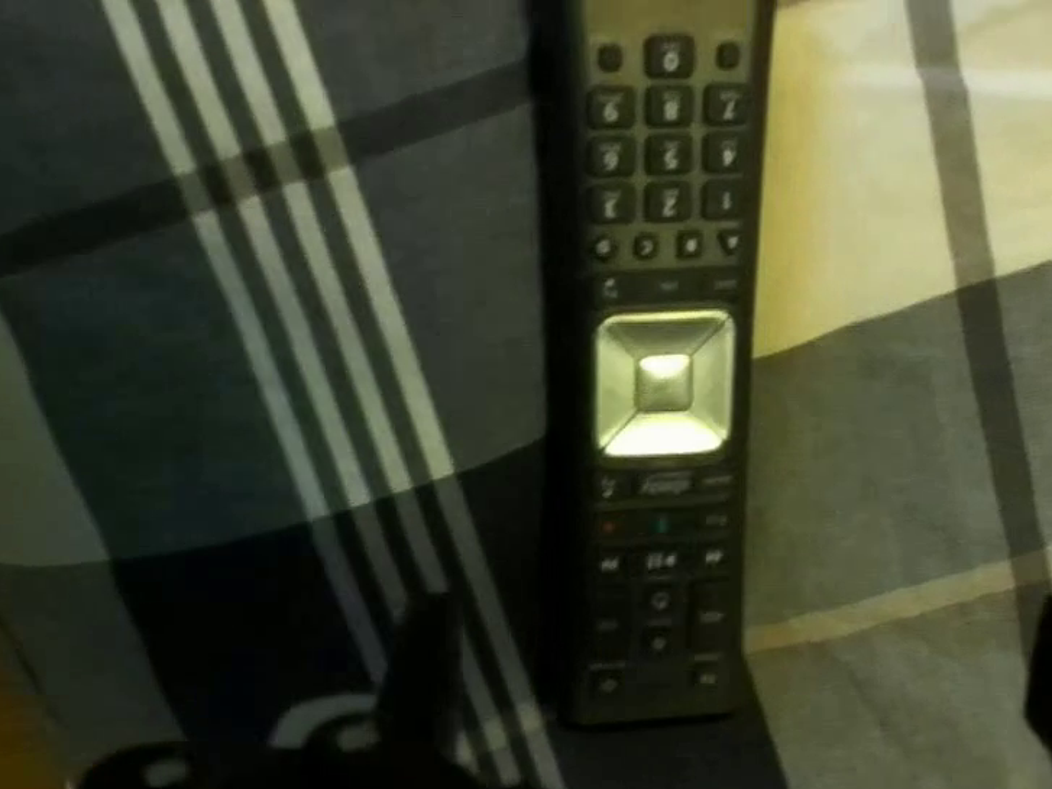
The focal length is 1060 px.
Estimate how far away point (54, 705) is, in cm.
31.5
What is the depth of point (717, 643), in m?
0.27
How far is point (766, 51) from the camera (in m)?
0.23
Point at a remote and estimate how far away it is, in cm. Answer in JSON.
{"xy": [651, 67], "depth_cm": 22.5}
